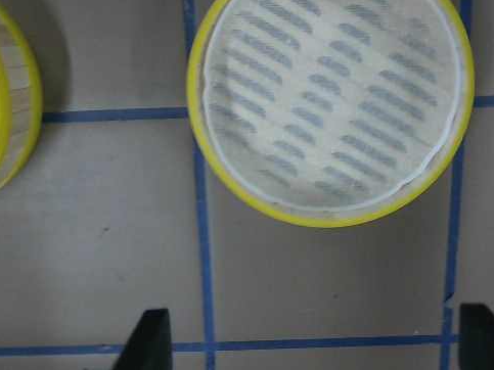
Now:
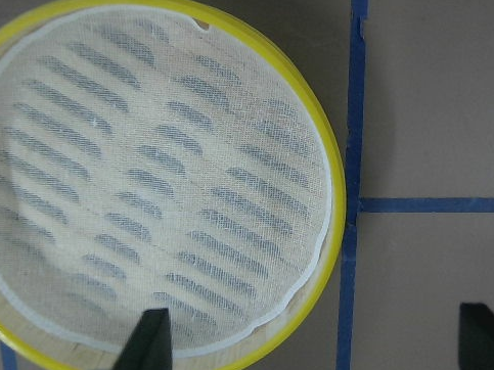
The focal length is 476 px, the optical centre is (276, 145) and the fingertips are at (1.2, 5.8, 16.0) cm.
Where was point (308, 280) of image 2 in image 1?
[442, 147]
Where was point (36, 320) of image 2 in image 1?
[247, 185]
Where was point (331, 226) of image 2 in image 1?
[462, 103]
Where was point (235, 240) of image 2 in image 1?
[384, 125]
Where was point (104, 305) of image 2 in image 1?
[289, 178]
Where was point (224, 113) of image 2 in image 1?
[379, 30]
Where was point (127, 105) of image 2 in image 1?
[311, 27]
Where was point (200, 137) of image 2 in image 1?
[362, 49]
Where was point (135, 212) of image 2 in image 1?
[313, 106]
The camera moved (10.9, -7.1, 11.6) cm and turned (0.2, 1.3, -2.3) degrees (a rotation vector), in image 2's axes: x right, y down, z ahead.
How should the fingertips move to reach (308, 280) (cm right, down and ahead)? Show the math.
In image 1: (442, 147)
Lens distortion: small
With the camera's turn undone = (442, 147) rotated by (-0.2, -1.3, 2.3) degrees = (430, 155)
Shift in y = 155 − 280 = -125 px
Pixels from centre = 155 − 145 = 10 px
Depth = (focal length × move down − pixels from centre × move ahead) / shift = (476 × (-7.1) − 10 × 11.6) / (-125) = (-3379.6 − 116) / (-125) = -3495.6 / (-125) = 28.0 cm
Right of the camera = (x − centre x) × depth / focal length = (308 − 276) × 28.0 / 476 = 1.9 cm
Down from the camera = (y − centre y) × depth / focal length = (280 − 145) × 28.0 / 476 = 7.9 cm
Offset = (right, down, depth) − fingertips = (1.9, 7.9, 28.0) − (1.2, 5.8, 16.0) = (0.7, 2.1, 12.0) cm
Between the fingers? no
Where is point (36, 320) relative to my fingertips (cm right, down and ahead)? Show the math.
In image 1: (247, 185)
Lens distortion: small
With the camera's turn undone = (247, 185) rotated by (-0.2, -1.3, 2.3) degrees = (235, 185)
Shift in x = 235 − 36 = 199 px
Pixels from centre = 235 − 276 = -41 px
Depth = (focal length × move right − pixels from centre × move ahead) / shift = (476 × 10.9 − (-41) × 11.6) / 199 = (5188.4 − (-475.6)) / 199 = 5664 / 199 = 28.5 cm
Right of the camera = (x − centre x) × depth / focal length = (36 − 276) × 28.5 / 476 = -14.4 cm
Down from the camera = (y − centre y) × depth / focal length = (320 − 145) × 28.5 / 476 = 10.5 cm
Offset = (right, down, depth) − fingertips = (-14.4, 10.5, 28.5) − (1.2, 5.8, 16.0) = (-15.6, 4.7, 12.5) cm
Between the fingers? no
